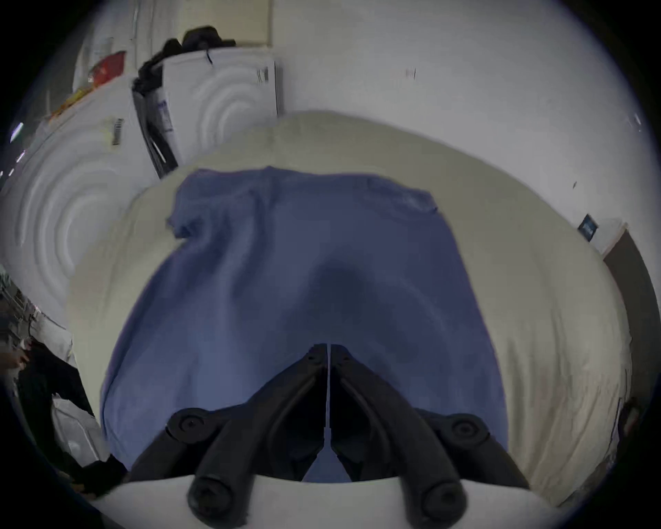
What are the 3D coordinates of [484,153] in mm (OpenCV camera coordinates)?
(480, -351, 420)

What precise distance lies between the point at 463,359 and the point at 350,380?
0.110m

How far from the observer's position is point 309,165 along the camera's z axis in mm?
259

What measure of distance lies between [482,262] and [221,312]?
26.0 cm

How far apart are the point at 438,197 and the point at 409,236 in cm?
10.5

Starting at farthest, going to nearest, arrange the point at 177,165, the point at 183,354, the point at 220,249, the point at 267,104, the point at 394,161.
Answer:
1. the point at 267,104
2. the point at 177,165
3. the point at 394,161
4. the point at 220,249
5. the point at 183,354

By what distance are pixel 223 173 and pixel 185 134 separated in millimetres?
434

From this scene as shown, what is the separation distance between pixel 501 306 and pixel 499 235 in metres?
0.117

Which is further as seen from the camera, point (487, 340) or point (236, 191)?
point (236, 191)

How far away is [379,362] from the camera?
122mm

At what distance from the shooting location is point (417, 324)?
0.137 metres

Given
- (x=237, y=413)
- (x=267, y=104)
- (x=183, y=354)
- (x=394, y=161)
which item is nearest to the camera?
(x=237, y=413)

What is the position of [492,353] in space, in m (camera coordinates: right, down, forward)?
(0.141, 0.076, 0.120)

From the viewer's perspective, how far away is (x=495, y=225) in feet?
0.701

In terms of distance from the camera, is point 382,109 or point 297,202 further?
point 382,109

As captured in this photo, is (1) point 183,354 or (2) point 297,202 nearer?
(1) point 183,354

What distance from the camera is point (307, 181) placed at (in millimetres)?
233

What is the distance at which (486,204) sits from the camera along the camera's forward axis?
0.242 meters

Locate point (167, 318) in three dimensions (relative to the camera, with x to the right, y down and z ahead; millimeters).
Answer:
(-147, 47, 131)

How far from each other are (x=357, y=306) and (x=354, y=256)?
0.047m

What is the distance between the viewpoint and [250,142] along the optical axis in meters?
0.320

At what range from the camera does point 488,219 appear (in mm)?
220

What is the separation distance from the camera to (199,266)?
15.8 cm
